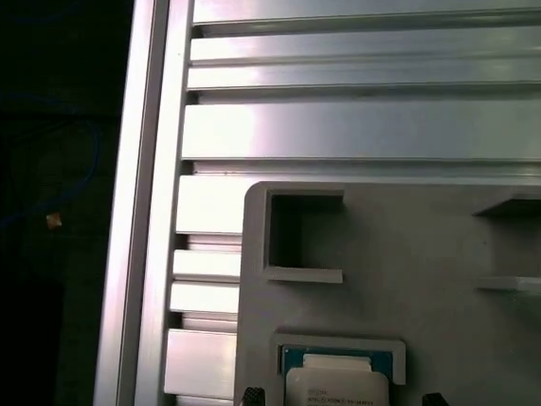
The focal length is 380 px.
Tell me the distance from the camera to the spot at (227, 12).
20.2 cm

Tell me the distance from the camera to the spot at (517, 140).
18.2 cm

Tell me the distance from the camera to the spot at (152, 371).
18.0 cm

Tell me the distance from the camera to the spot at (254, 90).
19.4 cm

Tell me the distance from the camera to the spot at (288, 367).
14.1 cm

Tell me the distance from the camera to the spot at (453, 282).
15.3 cm

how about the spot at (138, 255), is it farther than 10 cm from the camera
Yes

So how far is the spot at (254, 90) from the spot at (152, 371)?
14.9 cm

